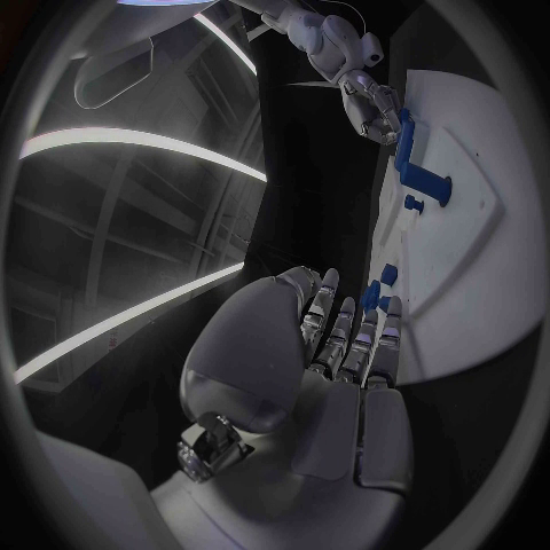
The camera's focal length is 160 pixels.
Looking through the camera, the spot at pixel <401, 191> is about 16.5cm away.
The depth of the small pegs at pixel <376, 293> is 20.1cm.
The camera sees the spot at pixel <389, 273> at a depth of 14.4cm.
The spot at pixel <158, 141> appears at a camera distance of 92.0cm.
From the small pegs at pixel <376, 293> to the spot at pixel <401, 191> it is 12.6cm.
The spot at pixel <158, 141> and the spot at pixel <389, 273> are 168.3cm apart.
